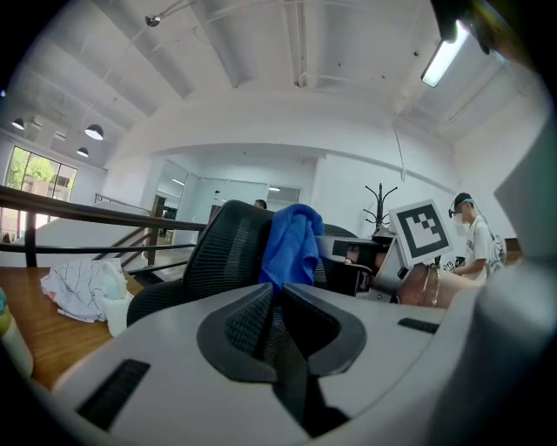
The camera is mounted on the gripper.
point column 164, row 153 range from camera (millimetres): 2012
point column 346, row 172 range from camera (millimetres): 1387
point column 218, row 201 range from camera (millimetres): 3679
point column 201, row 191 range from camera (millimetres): 3776
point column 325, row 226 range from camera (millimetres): 302
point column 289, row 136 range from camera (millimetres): 1487
